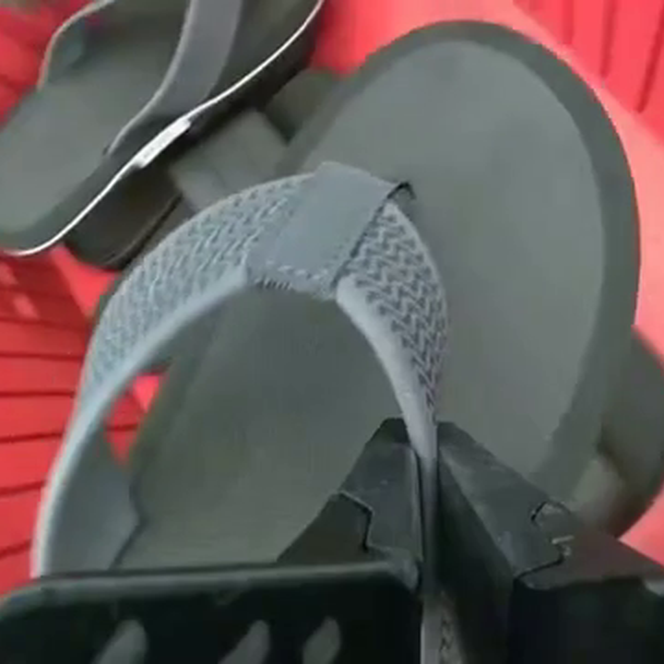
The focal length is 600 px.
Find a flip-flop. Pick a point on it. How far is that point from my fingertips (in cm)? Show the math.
Where the fingertips would meet: pixel (425, 443), depth ≈ 11.0 cm
Flip-flop: pixel (441, 168), depth ≈ 16.1 cm
Ahead = object depth - fingertip depth = 16.1 - 11.0 = 5.1 cm
Right of the fingertips ≈ 0.9 cm
Down from the fingertips ≈ -6.5 cm
Total distance = √(ahead² + right² + down²) = √(5.1² + 0.9² + (-6.5)²) = 8.3 cm
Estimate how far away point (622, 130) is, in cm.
35.5
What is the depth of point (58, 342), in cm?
43.7
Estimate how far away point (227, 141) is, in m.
0.39
